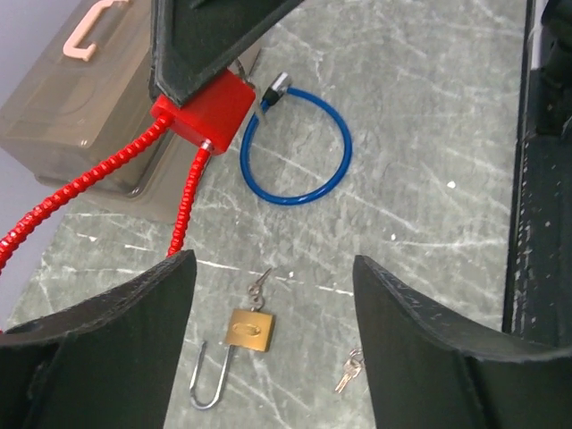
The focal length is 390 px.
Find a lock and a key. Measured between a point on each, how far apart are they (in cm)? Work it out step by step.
Lock: pixel (250, 325), depth: about 48.7 cm
Key: pixel (353, 365), depth: about 44.5 cm
Offset in the image plane: about 12.8 cm
Depth offset = 48.7 - 44.5 = 4.2 cm
Distance = sqrt(offset in the image plane^2 + depth offset^2) = sqrt(12.8^2 + 4.2^2) = 13.5 cm
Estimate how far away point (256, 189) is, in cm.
58.9
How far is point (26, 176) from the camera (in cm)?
62.1
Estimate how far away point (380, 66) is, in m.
0.640
